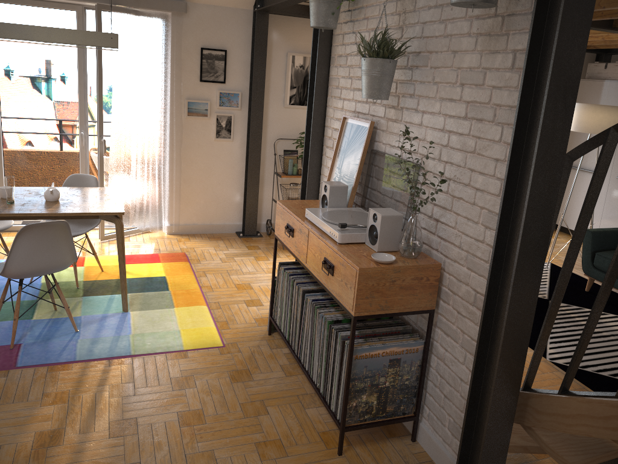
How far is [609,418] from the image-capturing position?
1.84 meters

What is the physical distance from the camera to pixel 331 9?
3351 mm

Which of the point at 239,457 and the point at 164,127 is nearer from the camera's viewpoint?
the point at 239,457

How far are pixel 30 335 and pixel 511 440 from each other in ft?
9.48

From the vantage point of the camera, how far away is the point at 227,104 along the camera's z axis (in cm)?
560

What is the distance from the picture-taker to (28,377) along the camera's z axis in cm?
300

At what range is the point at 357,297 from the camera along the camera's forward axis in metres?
2.38

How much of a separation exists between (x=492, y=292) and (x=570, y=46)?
94 centimetres

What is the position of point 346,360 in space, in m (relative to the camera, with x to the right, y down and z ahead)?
(0.18, 0.71, 2.52)

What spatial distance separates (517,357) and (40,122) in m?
4.94

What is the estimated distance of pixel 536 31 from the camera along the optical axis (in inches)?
73.5

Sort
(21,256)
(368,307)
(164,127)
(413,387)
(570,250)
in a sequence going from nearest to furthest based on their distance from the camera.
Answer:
(570,250)
(368,307)
(413,387)
(21,256)
(164,127)

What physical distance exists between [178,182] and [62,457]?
136 inches

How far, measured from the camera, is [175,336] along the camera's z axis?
355 centimetres

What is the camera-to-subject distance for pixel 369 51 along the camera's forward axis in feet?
8.72

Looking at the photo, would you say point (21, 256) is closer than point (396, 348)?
No

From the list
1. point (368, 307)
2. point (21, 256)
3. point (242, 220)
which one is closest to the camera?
point (368, 307)

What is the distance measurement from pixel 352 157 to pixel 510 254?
1.44m

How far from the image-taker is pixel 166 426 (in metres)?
2.69

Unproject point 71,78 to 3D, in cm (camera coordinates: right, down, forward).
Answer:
(-235, -129, 529)

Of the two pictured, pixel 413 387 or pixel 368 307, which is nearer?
pixel 368 307

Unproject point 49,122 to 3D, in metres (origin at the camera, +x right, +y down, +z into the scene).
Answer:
(-2.58, -0.86, 5.32)

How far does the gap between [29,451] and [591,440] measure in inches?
96.1
